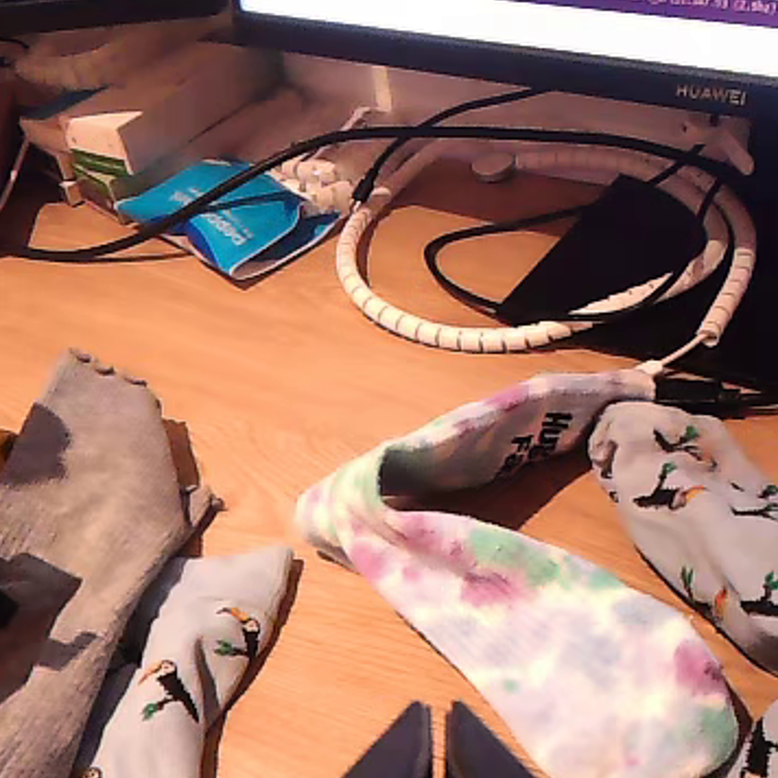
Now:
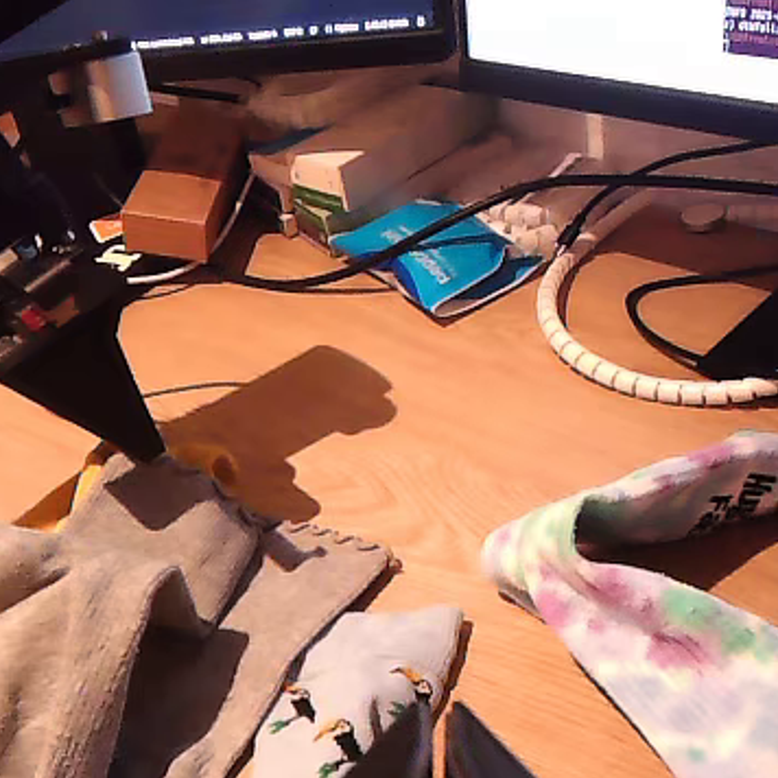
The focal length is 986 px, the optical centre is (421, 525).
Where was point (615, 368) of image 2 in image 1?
[417, 320]
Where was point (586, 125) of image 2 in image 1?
[372, 77]
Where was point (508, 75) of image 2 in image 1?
[287, 28]
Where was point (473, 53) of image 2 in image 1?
[245, 5]
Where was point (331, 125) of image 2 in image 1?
[107, 86]
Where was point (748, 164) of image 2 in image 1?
[530, 112]
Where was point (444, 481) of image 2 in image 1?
[255, 446]
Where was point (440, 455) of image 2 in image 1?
[249, 420]
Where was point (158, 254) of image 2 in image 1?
out of view
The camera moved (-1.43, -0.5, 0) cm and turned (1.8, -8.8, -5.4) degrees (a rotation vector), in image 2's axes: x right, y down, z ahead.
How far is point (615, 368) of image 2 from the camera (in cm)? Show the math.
Match in image 1: (417, 320)
Lens distortion: small
Corrected for the turn = (417, 320) rotated by (-1.8, 8.8, 5.4) degrees = (587, 357)
Parallax in x = 587 - 615 = -28 px
Pixels from centre = 587 - 421 = 166 px
Depth = (focal length * move right - pixels from centre * move ahead) / parallax = (986 * (-1.43) - 166 * 0) / (-28) = (-1409.98 - 0) / (-28) = -1409.98 / (-28) = 50.4 cm
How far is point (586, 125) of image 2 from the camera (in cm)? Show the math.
Match in image 1: (372, 77)
Lens distortion: small
Corrected for the turn = (372, 77) rotated by (-1.8, 8.8, 5.4) degrees = (564, 115)
Parallax in x = 564 - 586 = -22 px
Pixels from centre = 564 - 421 = 143 px
Depth = (focal length * move right - pixels from centre * move ahead) / parallax = (986 * (-1.43) - 143 * 0) / (-22) = (-1409.98 - 0) / (-22) = -1409.98 / (-22) = 64.1 cm
